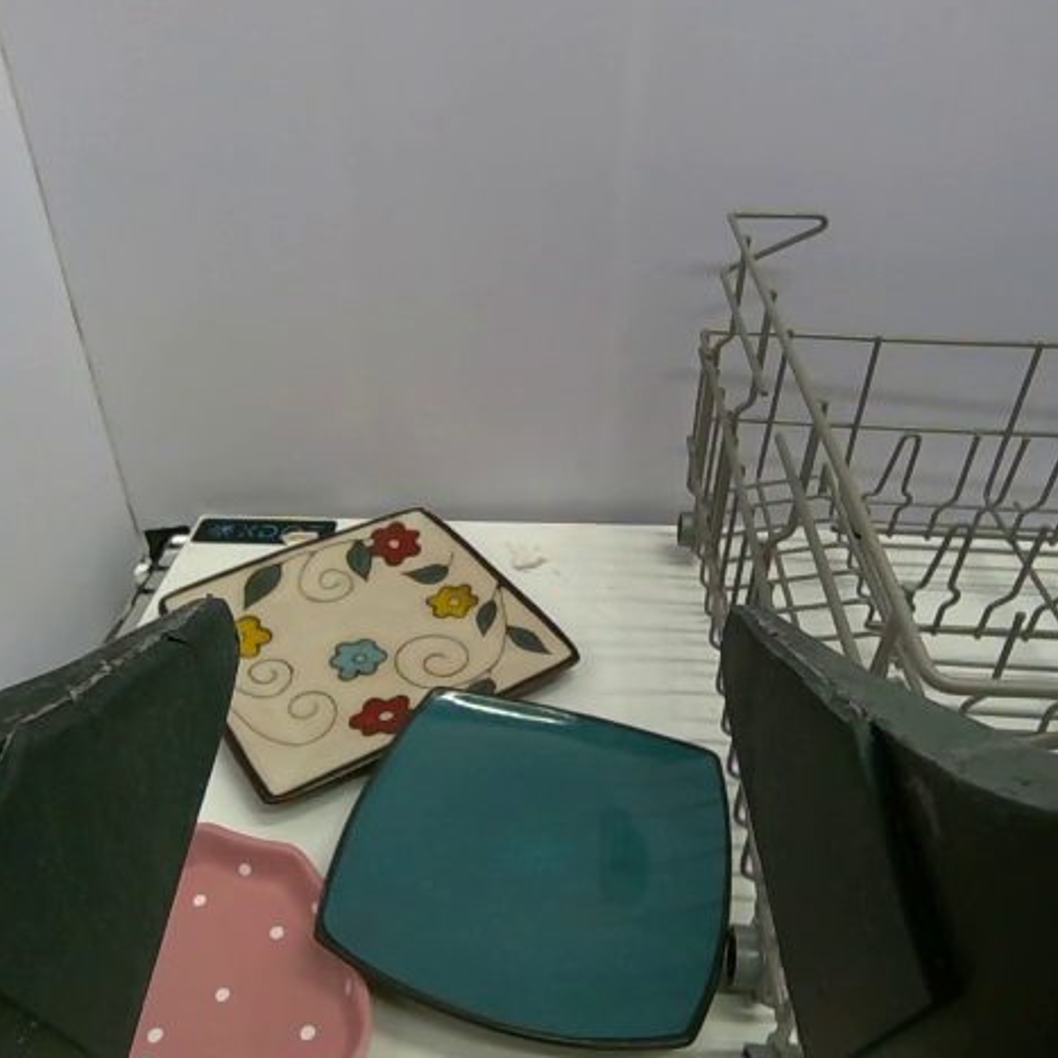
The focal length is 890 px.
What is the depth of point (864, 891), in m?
0.09
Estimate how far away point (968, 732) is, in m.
0.09
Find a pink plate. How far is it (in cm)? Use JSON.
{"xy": [243, 984], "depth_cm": 38.9}
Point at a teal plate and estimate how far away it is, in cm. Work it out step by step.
Location: (531, 875)
Edges: (350, 825), (726, 919)
Apparent size = √((726 − 350)² + (919 − 825)²) = 388 px
Physical size ≈ 18.5 cm
Distance from the camera = focal length × physical size / apparent size = 890 × 18.5 / 388 = 42.4 cm
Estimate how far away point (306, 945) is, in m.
0.40
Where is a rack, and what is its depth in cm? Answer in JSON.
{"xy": [1004, 524], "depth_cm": 67.6}
